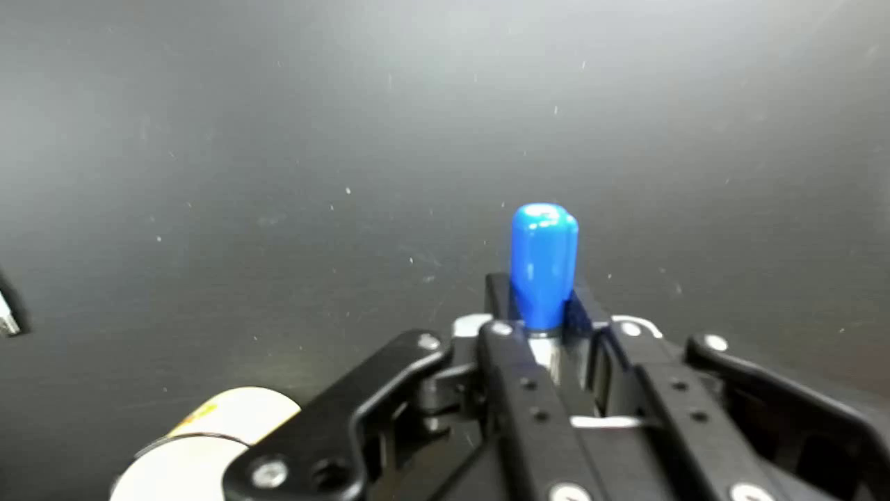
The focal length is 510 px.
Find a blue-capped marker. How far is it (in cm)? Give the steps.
Pixel: (545, 225)
Edges: (538, 329), (546, 204)
Size in pixels = √((546 − 538)² + (329 − 204)²) = 125 px
Real size ≈ 3.8 cm
Depth = focal length × real size / size in pixels = 510 × 3.8 / 125 = 15.5 cm
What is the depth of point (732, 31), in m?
0.344
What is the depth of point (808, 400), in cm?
10.1
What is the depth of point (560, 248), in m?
0.149
